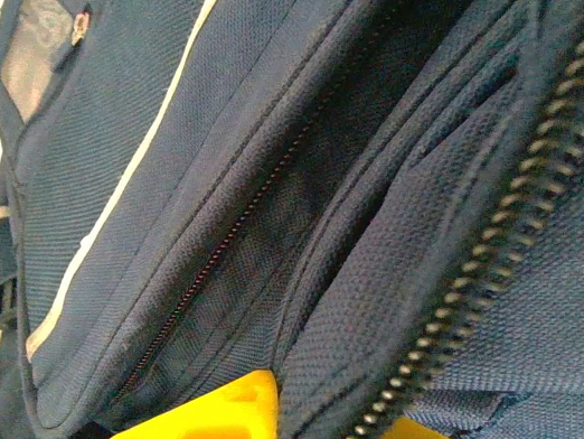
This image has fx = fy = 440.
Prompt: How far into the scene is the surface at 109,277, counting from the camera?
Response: 13.6 cm.

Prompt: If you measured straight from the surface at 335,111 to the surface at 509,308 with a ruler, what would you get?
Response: My estimate is 5.2 cm.

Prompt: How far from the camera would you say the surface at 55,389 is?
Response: I'd say 15.1 cm.

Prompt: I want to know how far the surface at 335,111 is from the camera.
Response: The camera is 9.7 cm from the surface at 335,111.

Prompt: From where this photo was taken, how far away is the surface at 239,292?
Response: Around 11.5 cm.

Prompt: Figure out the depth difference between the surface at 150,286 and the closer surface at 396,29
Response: Around 2.7 cm, I think.

